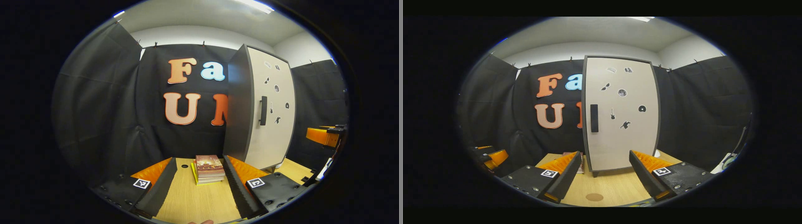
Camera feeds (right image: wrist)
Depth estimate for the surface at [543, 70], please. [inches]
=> 28.7
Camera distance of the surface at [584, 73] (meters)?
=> 0.382
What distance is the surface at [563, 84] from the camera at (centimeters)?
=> 83.6
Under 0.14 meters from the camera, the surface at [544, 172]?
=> Yes
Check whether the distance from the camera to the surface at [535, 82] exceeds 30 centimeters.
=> Yes
